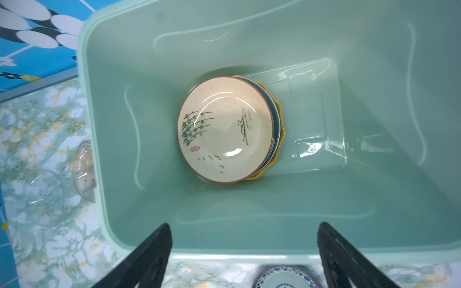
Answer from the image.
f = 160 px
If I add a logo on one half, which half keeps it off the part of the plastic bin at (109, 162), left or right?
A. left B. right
B
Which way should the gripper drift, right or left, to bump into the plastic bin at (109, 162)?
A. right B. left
B
